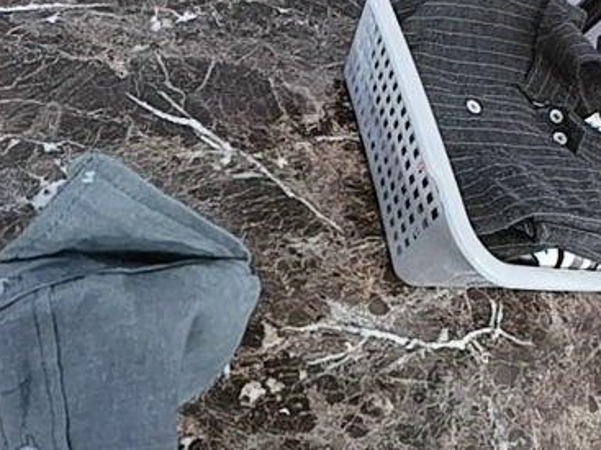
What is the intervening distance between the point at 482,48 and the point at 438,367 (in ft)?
0.807

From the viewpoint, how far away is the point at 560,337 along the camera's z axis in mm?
456

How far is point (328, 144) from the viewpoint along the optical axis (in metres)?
0.417

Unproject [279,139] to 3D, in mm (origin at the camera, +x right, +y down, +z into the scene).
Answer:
(-15, -60, 397)

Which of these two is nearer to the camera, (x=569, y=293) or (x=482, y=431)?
(x=482, y=431)

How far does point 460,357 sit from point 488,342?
3.5cm

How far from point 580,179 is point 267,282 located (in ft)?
0.741

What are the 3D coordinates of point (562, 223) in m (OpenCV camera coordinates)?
(0.153, -0.002, 0.305)

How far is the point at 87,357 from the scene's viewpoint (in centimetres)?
17.1

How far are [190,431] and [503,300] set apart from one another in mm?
278

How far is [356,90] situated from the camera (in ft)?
1.397

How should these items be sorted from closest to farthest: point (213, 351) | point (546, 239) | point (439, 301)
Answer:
1. point (213, 351)
2. point (546, 239)
3. point (439, 301)

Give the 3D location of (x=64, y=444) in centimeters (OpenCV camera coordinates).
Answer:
(-7.3, 6.9, 15.7)

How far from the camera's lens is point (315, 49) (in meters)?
0.462

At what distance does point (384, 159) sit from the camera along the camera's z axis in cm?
38.2

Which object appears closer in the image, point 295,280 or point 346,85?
point 295,280

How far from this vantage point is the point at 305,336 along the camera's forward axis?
1.103 ft

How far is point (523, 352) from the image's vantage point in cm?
42.4

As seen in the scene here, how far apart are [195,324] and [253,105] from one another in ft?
0.744

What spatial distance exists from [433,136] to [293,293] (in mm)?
126

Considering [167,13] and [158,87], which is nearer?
[158,87]

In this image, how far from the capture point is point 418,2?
1.312ft

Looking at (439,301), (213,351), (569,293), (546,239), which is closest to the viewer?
(213,351)
